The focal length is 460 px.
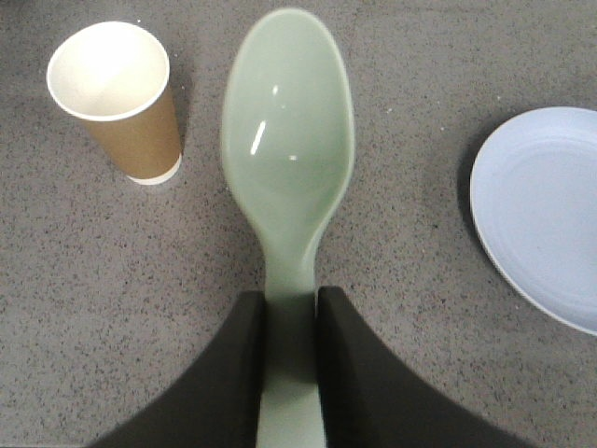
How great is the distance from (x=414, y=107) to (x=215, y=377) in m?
0.462

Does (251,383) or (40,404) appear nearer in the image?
(251,383)

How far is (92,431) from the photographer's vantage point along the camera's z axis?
356 mm

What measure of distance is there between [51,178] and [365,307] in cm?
32.2

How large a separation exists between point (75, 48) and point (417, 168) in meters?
0.324

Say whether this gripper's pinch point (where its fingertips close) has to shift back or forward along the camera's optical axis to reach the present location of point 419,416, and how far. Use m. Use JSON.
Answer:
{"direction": "back", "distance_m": 0.056}

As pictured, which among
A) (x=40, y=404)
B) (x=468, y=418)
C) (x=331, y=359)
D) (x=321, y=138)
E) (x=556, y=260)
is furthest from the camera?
(x=556, y=260)

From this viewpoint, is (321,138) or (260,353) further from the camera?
(321,138)

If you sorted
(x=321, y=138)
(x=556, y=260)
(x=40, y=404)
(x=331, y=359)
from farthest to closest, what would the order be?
(x=556, y=260) → (x=40, y=404) → (x=321, y=138) → (x=331, y=359)

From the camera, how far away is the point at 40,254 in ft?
1.360

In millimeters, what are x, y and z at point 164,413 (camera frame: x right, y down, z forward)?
(-18, 30, 66)

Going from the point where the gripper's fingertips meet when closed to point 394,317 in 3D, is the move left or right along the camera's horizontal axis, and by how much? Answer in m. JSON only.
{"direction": "right", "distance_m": 0.090}

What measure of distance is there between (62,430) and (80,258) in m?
0.140

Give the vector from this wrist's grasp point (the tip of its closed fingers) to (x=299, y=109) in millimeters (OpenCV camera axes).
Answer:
(3, -57, 12)

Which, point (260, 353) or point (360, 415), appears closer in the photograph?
point (360, 415)

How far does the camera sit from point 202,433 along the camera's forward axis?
2.37 inches

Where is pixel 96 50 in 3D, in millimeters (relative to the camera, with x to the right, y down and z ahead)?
(-155, -122, 369)

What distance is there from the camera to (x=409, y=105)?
49.6cm

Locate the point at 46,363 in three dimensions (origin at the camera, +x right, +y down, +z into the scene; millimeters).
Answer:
(-199, 131, 375)

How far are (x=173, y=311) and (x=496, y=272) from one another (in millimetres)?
291

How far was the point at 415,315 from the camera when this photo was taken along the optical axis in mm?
401

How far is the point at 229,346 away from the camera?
0.087 meters

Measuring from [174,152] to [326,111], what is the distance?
0.310m

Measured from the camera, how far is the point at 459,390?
377 millimetres

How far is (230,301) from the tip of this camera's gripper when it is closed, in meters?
0.289

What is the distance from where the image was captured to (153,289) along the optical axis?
1.322 feet

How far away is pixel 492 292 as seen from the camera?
41.2 centimetres
